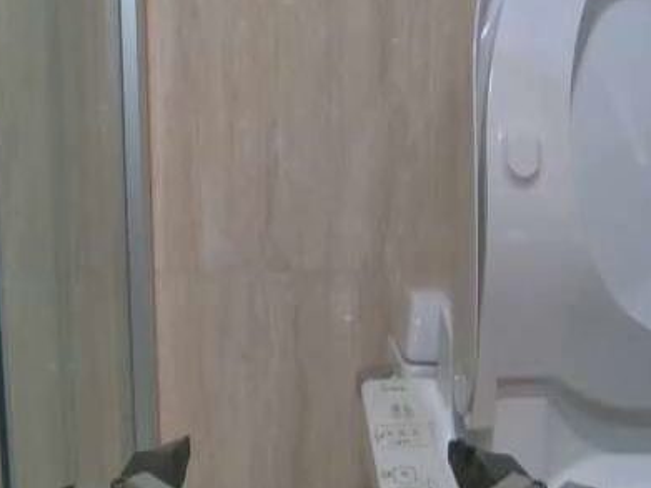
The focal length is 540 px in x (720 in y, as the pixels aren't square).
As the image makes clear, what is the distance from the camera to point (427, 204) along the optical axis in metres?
0.86

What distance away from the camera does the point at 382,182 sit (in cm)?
85.6

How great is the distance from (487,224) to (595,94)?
0.19 meters

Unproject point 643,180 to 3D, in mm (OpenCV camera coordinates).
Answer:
(328, -48, 578)

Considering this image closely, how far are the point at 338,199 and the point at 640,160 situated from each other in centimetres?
40.9

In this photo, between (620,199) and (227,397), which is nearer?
(620,199)

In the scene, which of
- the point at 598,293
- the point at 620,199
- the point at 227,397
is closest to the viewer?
the point at 598,293

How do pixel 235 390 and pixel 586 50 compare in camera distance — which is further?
pixel 235 390

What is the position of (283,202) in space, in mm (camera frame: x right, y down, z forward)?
(-66, -47, 843)

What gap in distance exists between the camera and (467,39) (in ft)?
2.82

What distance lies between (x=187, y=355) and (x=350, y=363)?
25.6cm

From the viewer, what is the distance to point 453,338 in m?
0.57

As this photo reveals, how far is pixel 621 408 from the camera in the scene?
52.8 centimetres

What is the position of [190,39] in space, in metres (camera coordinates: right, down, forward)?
(-0.209, -0.235, 0.836)

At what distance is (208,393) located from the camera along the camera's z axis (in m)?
0.83

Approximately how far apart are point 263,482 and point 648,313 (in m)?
0.56

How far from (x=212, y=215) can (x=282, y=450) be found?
0.980ft

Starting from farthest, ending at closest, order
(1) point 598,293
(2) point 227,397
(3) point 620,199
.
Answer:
(2) point 227,397 > (3) point 620,199 > (1) point 598,293

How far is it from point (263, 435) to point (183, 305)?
0.20 m

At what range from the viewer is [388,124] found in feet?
2.81

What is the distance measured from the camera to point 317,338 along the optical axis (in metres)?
0.85

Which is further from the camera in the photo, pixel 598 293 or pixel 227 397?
pixel 227 397

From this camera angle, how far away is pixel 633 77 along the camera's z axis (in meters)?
0.59
